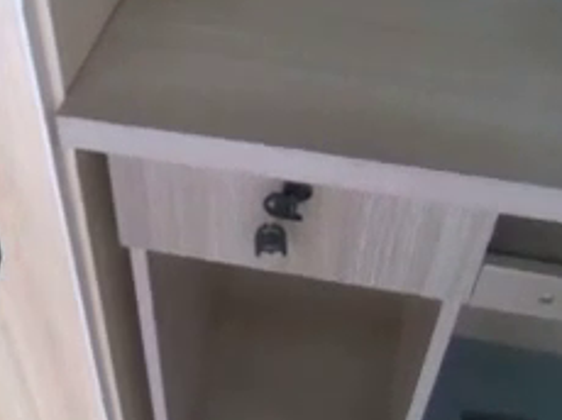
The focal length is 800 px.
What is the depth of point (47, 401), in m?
0.856
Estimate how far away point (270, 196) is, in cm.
57.9
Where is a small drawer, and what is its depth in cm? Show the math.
Location: (367, 240)
Endpoints: (115, 201), (482, 257)
Apparent size = sqrt((482 - 115)**2 + (257 - 201)**2) = 371 px
True size ~ 28.4 cm
Distance from the camera = focal length * true size / apparent size = 800 * 28.4 / 371 = 61.2 cm
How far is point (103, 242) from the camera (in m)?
0.699
